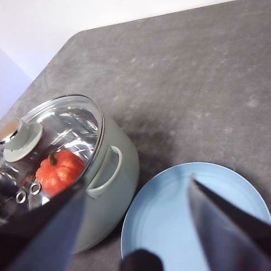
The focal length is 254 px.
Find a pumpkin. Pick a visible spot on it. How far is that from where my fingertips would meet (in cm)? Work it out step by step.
Where the fingertips would meet: pixel (137, 183), depth ≈ 13.4 cm
Pumpkin: pixel (59, 170), depth ≈ 40.1 cm
Ahead = object depth - fingertip depth = 40.1 - 13.4 = 26.7 cm
Right of the fingertips ≈ -12.3 cm
Down from the fingertips ≈ 3.1 cm
Distance = √(ahead² + right² + down²) = √(26.7² + (-12.3)² + 3.1²) = 29.6 cm
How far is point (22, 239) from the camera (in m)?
0.07
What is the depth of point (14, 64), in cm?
138.4
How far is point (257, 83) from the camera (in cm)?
45.3
